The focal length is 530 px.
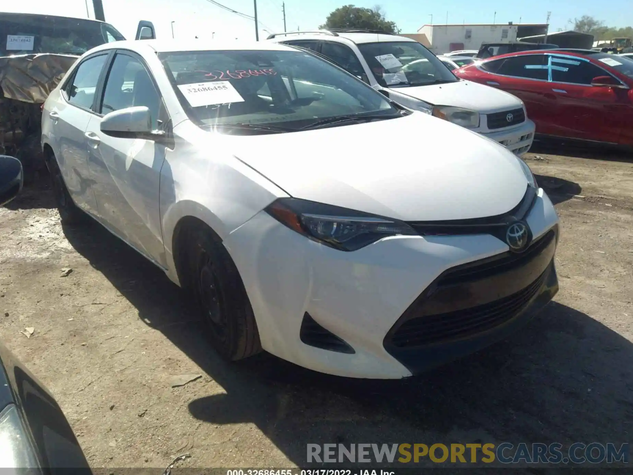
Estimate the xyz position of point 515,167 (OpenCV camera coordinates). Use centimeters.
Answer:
(105, -37, 282)

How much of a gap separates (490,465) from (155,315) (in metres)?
2.19

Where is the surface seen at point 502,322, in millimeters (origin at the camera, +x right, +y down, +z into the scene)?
(845, 386, 2418)

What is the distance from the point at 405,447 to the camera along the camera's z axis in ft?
7.40

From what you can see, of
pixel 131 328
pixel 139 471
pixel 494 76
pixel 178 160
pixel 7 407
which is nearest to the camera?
pixel 7 407

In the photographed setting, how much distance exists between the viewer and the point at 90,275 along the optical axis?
4.07 m

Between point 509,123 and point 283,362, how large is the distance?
4376mm

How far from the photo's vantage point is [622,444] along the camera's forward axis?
2.23 metres

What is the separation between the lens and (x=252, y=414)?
2.46 m

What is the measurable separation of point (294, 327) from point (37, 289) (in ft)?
8.33

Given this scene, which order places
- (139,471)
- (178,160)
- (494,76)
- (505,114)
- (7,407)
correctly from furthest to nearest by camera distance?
(494,76) → (505,114) → (178,160) → (139,471) → (7,407)

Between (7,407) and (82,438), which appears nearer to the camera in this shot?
(7,407)

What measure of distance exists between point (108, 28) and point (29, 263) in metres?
4.41

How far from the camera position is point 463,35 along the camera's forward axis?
52570 millimetres

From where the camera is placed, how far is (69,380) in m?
2.80

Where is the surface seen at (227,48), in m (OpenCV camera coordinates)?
(-0.60, -1.26, 3.54)

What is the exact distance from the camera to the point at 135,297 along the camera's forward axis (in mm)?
3694

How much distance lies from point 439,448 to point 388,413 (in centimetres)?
29

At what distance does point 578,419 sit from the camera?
7.78 ft

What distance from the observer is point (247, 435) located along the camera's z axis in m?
2.34

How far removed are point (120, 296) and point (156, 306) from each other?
36cm

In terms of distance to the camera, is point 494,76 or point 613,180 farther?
point 494,76

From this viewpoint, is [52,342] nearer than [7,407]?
No
